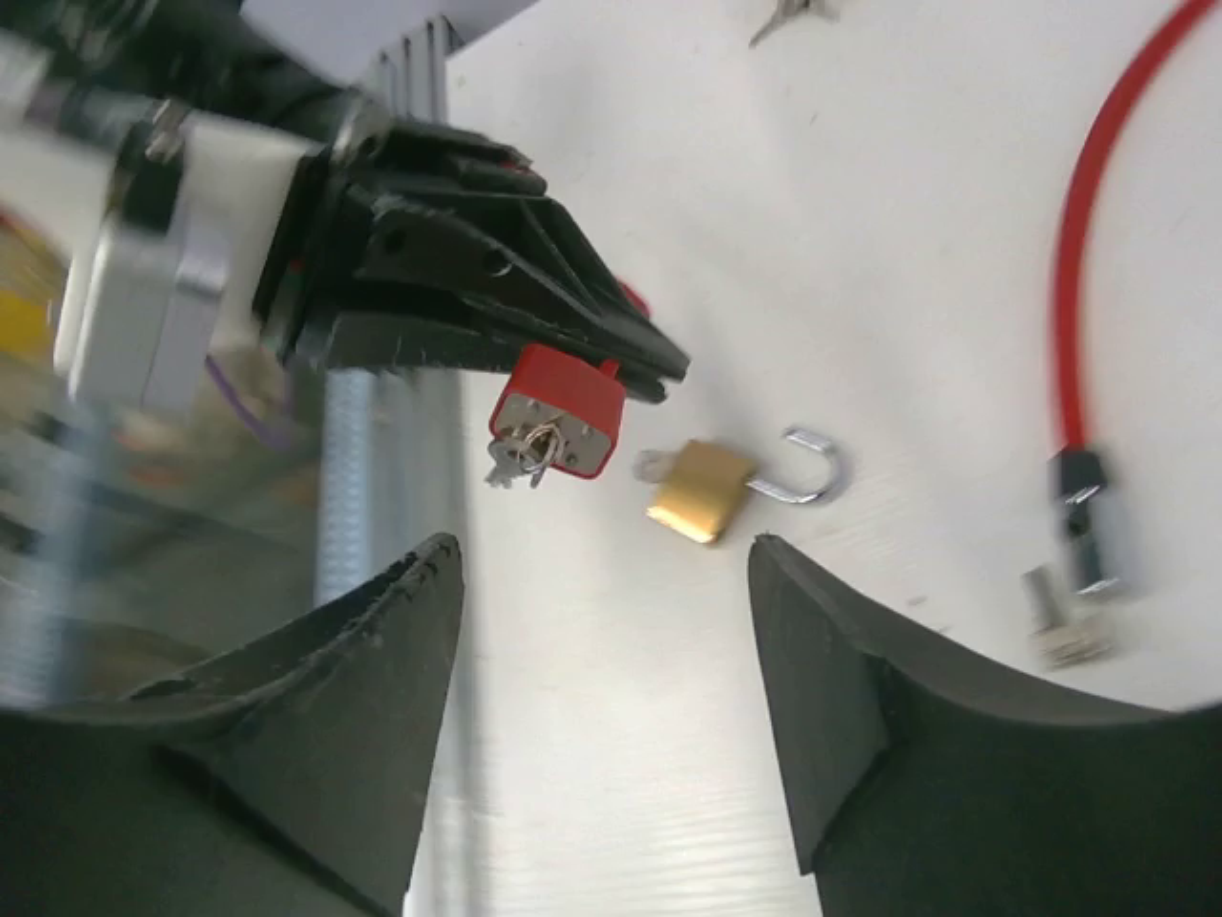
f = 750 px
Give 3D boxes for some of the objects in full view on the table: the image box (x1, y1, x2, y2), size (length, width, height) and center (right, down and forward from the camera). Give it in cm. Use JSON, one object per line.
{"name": "brass padlock", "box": [636, 428, 848, 544], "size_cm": [10.9, 5.5, 1.8], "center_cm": [6.1, 1.6, 37.9]}

